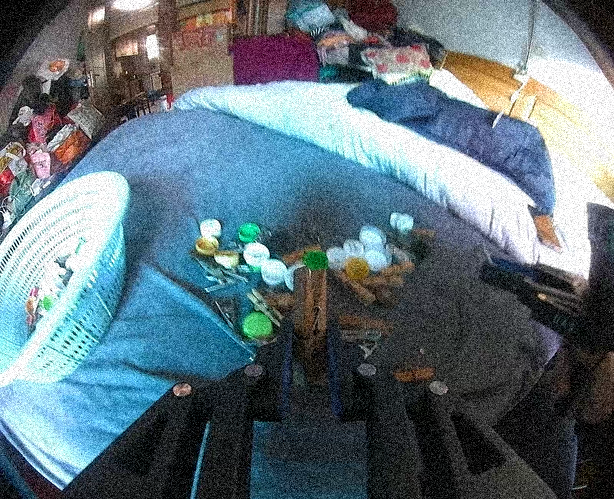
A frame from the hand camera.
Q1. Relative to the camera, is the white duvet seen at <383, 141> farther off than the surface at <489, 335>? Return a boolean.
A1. True

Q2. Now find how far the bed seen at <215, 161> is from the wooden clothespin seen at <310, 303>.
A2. Somewhere around 48.2 cm.

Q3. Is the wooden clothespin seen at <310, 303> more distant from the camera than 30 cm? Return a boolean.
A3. False

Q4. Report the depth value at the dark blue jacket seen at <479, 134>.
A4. Roughly 43.4 cm from the viewpoint.

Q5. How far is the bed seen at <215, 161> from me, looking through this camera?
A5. Roughly 46.8 cm from the viewpoint.

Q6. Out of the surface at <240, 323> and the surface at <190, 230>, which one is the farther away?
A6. The surface at <190, 230>, it's more distant.

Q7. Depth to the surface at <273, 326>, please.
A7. The surface at <273, 326> sits about 22.8 cm away.

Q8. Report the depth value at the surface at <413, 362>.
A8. Approximately 21.8 cm.

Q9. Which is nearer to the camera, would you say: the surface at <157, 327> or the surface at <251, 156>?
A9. the surface at <157, 327>

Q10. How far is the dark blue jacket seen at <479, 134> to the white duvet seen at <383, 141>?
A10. Around 31.2 cm.

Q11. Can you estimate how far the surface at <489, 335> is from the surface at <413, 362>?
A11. Around 13.3 cm, point to point.

